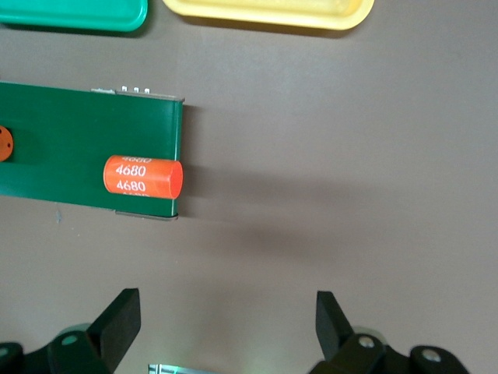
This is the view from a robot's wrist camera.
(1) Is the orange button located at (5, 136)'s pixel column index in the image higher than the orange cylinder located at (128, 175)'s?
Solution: no
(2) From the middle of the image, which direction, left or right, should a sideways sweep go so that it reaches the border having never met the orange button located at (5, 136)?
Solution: right
